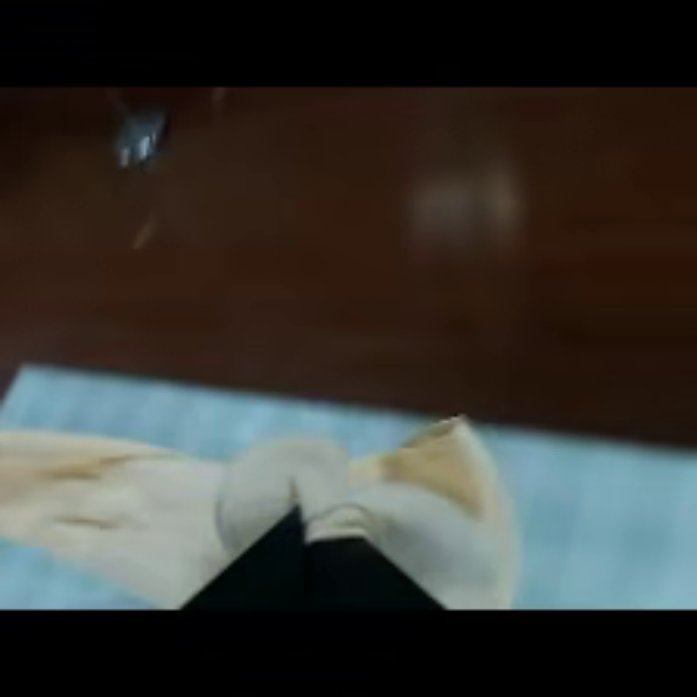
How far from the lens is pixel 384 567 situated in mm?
150

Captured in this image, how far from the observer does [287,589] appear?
143 millimetres

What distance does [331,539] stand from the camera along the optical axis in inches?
6.61

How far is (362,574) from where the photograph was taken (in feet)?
0.48

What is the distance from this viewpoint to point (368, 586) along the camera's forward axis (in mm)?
141

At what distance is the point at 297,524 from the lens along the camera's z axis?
0.18 meters

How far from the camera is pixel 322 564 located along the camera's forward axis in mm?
160

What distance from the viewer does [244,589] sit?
0.453 ft
